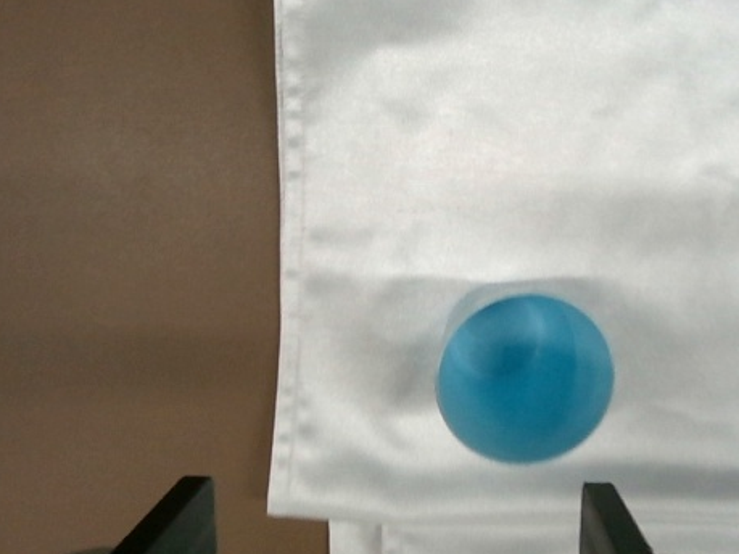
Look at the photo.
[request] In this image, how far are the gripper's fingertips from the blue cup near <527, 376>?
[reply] 0.17 metres.
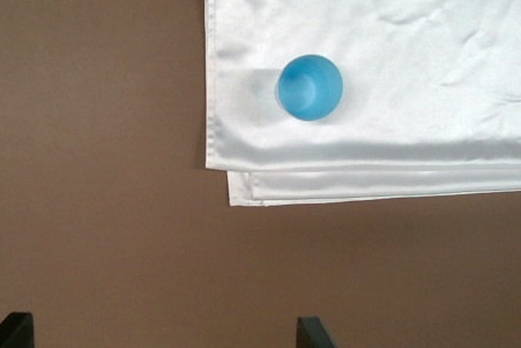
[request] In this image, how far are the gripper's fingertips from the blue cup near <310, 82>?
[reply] 0.44 metres.
